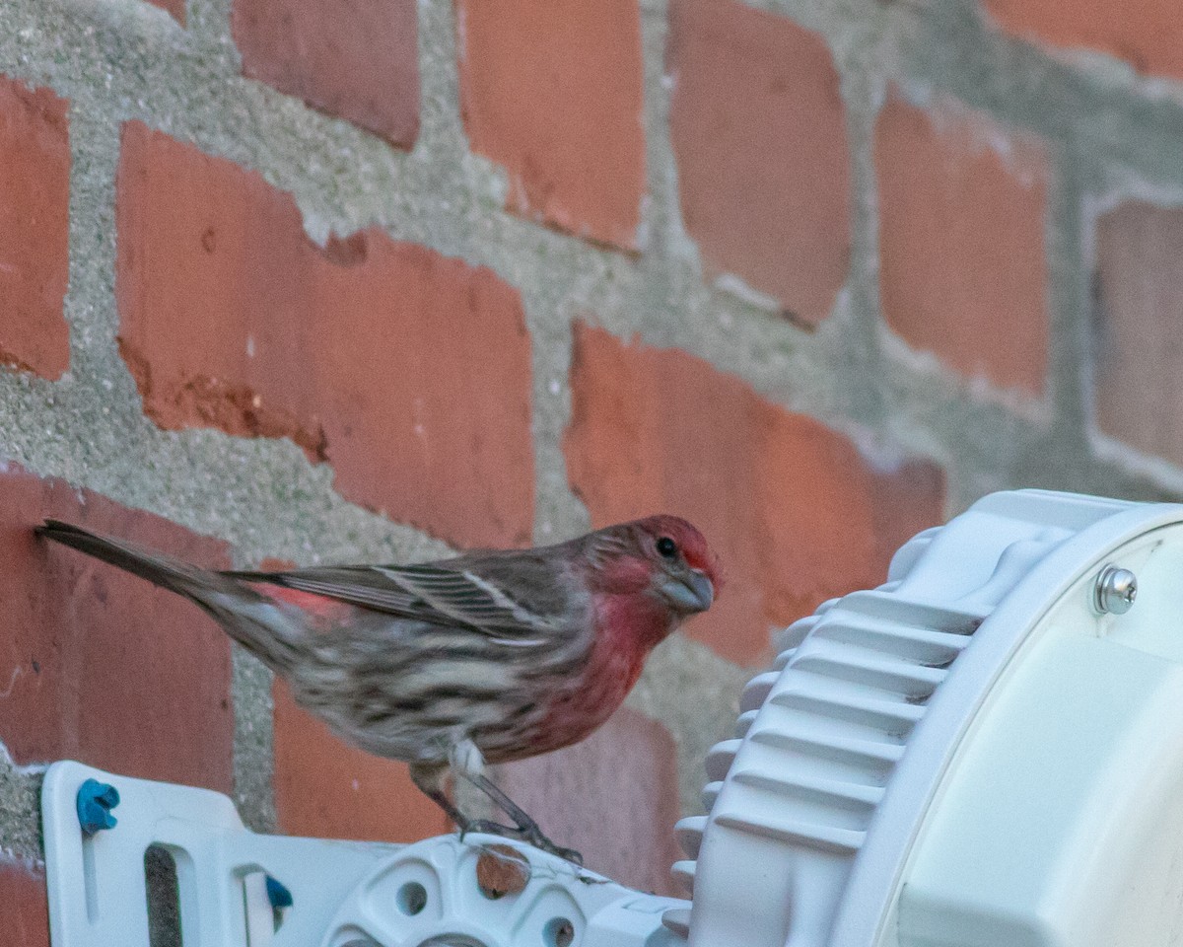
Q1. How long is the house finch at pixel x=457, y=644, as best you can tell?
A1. 5.6 inches.

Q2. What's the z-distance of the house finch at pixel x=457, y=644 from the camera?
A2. 26.9 inches.

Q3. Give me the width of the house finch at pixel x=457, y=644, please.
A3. 2.1 inches.

